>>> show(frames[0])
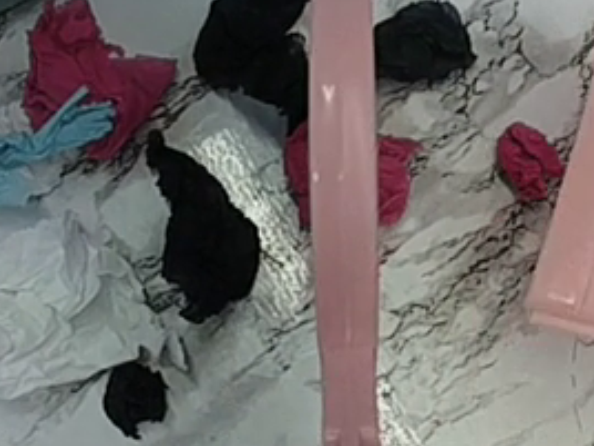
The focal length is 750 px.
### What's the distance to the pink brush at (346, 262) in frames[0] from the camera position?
10.7cm

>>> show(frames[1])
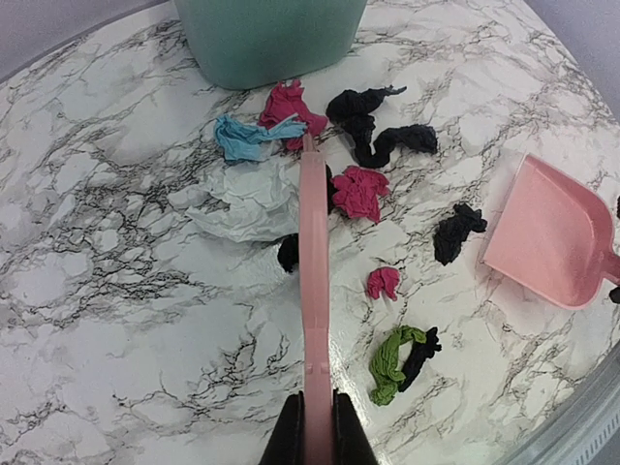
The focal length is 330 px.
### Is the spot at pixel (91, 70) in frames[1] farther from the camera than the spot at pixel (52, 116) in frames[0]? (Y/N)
Y

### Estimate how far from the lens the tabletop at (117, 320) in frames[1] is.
25.2cm

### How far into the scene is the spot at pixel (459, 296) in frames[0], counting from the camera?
30.2cm

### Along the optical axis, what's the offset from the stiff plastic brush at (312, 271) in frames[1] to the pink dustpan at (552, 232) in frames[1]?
18.3cm

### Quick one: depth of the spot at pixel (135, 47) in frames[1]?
32.9cm

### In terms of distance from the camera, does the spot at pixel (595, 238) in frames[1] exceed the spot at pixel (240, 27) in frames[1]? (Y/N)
Y

